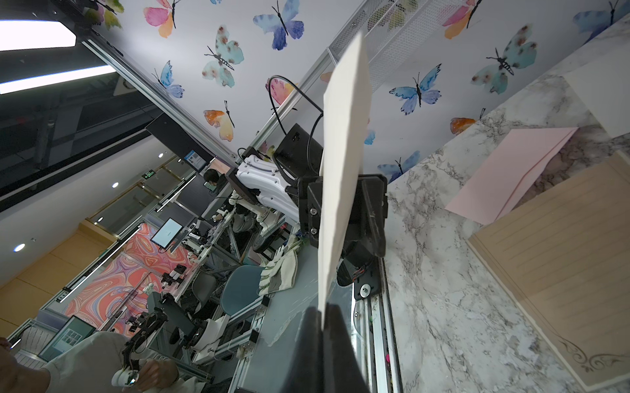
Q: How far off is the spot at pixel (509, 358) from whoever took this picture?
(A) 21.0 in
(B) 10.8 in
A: (B)
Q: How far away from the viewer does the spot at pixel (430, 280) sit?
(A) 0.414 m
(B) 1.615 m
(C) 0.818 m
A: (A)
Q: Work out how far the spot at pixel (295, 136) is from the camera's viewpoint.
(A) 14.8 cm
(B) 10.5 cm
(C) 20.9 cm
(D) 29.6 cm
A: (D)
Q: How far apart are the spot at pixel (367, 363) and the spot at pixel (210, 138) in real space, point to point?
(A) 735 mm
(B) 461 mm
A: (A)
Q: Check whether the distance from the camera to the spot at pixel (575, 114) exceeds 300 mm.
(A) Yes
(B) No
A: (A)
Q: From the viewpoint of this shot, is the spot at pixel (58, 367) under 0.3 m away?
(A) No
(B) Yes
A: (A)
